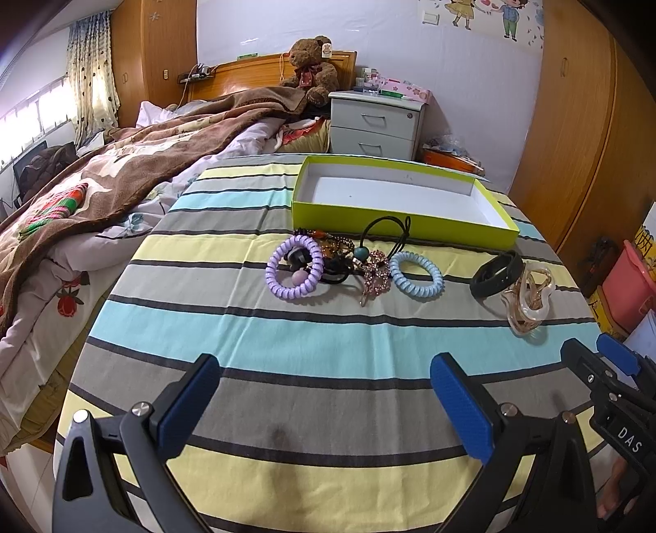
### Which is closer: the spot at pixel x=126, y=155, the spot at pixel x=377, y=122? Answer in a sentence.
Of the spot at pixel x=126, y=155 and the spot at pixel x=377, y=122, the camera is closer to the spot at pixel x=126, y=155.

### Which is closer: the spot at pixel x=437, y=112, the spot at pixel x=248, y=328? Answer in a sentence.
Of the spot at pixel x=437, y=112 and the spot at pixel x=248, y=328, the camera is closer to the spot at pixel x=248, y=328.

### Which is closer: the spot at pixel x=390, y=76, the spot at pixel x=328, y=188? Answer in a sentence.
Of the spot at pixel x=390, y=76 and the spot at pixel x=328, y=188, the camera is closer to the spot at pixel x=328, y=188.

### The spot at pixel x=437, y=112 to the spot at pixel x=390, y=76, how far? Answer in a sentence.
The distance separating the spot at pixel x=437, y=112 and the spot at pixel x=390, y=76 is roughly 344 mm.

